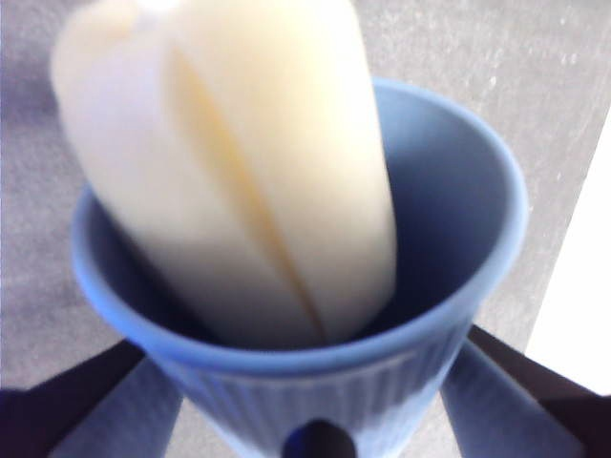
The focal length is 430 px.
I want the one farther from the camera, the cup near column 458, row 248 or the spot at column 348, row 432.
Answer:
cup near column 458, row 248
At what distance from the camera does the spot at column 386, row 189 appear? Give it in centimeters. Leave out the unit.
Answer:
10.0
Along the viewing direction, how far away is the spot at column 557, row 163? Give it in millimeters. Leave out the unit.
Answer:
514
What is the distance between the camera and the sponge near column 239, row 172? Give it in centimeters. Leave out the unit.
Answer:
7.8
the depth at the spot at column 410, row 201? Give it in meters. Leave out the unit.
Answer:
0.110
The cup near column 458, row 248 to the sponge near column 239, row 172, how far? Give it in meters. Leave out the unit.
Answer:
0.051
